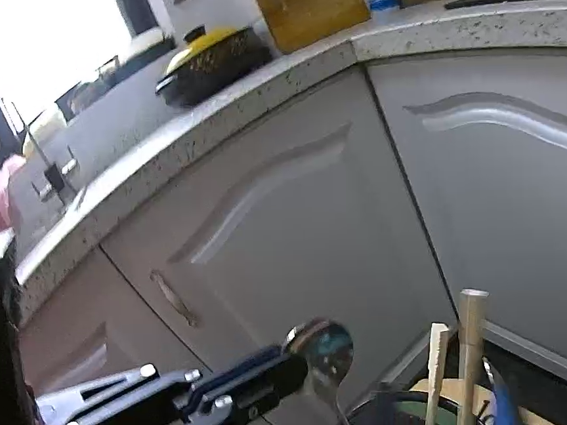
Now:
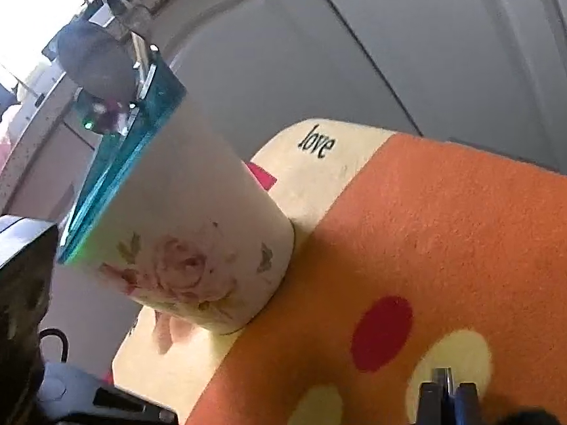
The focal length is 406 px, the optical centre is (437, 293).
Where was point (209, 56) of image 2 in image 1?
[277, 209]
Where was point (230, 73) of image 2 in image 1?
[295, 232]
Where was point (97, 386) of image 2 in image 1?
moved
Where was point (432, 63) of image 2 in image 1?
[499, 259]
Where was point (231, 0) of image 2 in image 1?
[308, 147]
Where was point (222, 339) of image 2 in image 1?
out of view
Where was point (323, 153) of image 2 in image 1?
out of view
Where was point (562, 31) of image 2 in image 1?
out of view
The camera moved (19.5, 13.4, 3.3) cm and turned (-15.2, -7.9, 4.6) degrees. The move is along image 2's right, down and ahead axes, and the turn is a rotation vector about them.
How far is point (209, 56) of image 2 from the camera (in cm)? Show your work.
In image 1: (277, 209)
Lens distortion: too large to triangulate
Depth ~ 49.8 cm
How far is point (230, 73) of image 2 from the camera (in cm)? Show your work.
In image 1: (295, 232)
Lens distortion: too large to triangulate
Depth ~ 53.9 cm
